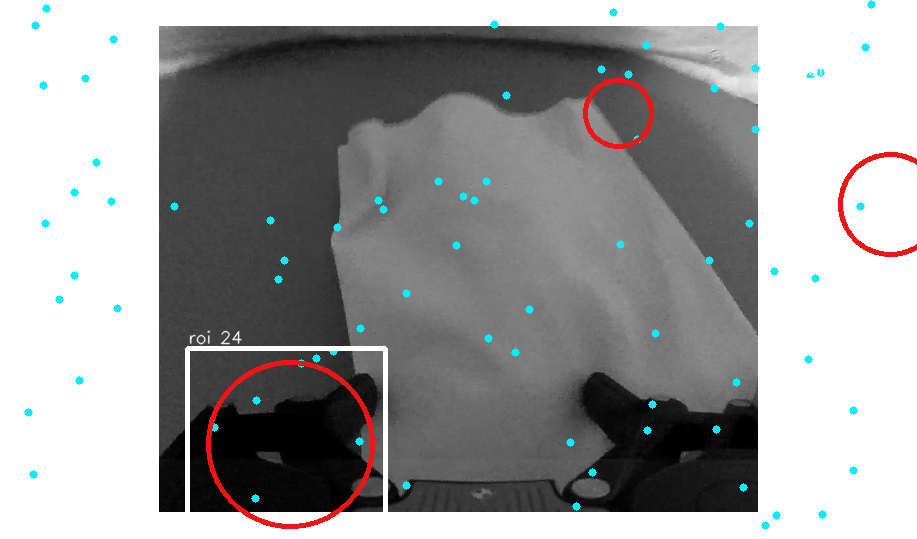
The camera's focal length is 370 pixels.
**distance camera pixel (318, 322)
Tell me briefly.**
Maybe 19.1 centimetres.

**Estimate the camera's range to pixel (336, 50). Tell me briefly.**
Roughly 34.2 centimetres.

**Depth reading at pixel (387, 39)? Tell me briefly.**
The depth is 34.1 centimetres.

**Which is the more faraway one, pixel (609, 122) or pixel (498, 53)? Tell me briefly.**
Pixel (498, 53) sits farther back.

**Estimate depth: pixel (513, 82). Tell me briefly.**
About 31.7 centimetres from the camera.

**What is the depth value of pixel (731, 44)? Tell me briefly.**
Close to 30.5 centimetres.

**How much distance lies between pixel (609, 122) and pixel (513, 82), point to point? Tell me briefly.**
About 9.6 centimetres, straight-line.

